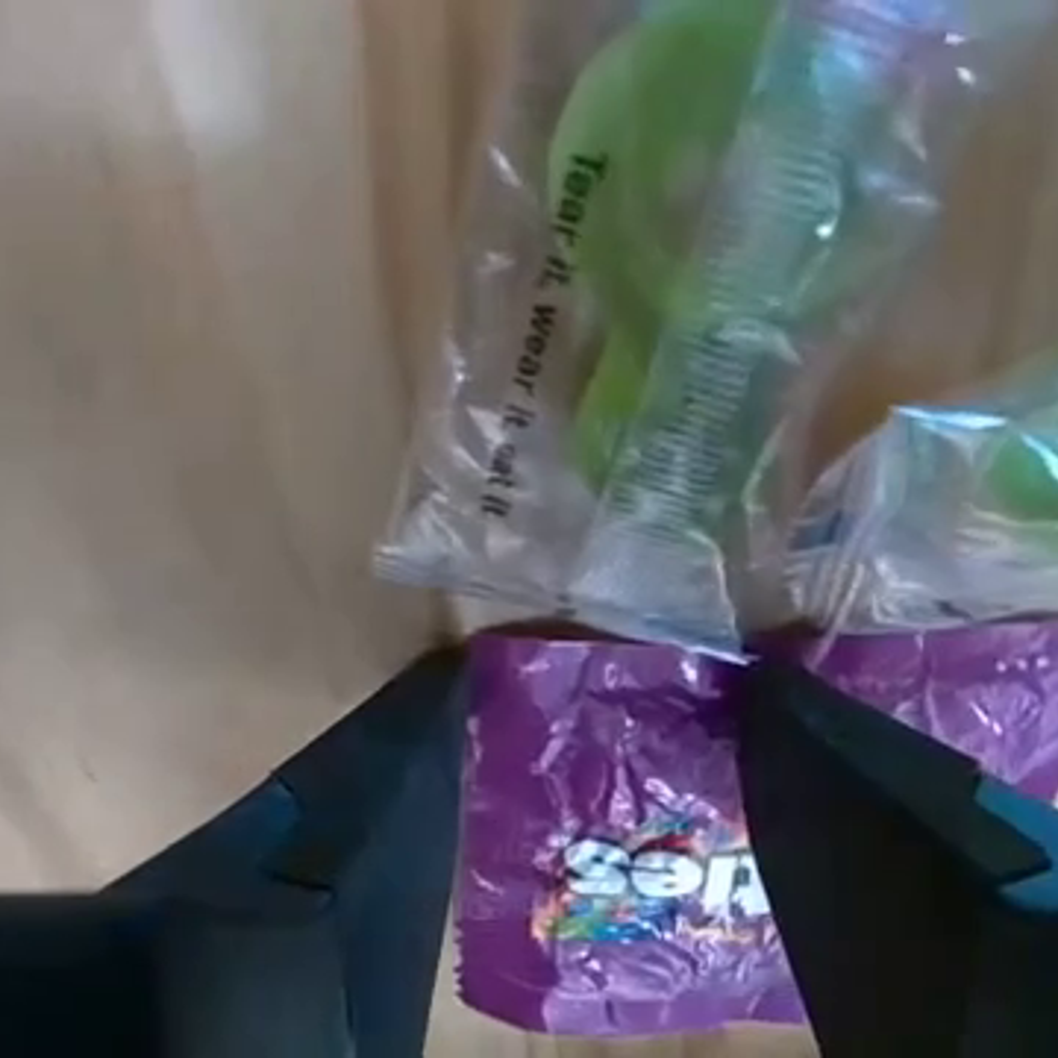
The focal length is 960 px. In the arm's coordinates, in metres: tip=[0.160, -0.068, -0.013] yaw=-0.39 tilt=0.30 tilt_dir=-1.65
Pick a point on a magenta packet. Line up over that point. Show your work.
Magenta packet: pixel (621, 941)
Going straight down, the gripper lands at: (609, 691)
Gap right in the picture ≈ 0.002 m
Gap up in the picture ≈ -0.037 m
Picture right, in the arm's axes = (cos(yaw), sin(yaw)) = (cos(-0.39), sin(-0.39)) = (0.925, -0.380)
Picture up, in the arm's axes = (-sin(yaw), cos(yaw)) = (0.380, 0.925)
Move = gap right * picture right + gap up * picture up = 0.002 * (0.925, -0.380) + (-0.037) * (0.380, 0.925) = (-0.012, -0.035) m
Target = tip + move = (0.160, -0.068) + (-0.012, -0.035) = (0.148, -0.103) m
Distance to move = sqrt((-0.012)^2 + (-0.035)^2) = 0.037 m
Lined up before the move (within 0.02 m)? 0.037 >= 0.02, so no
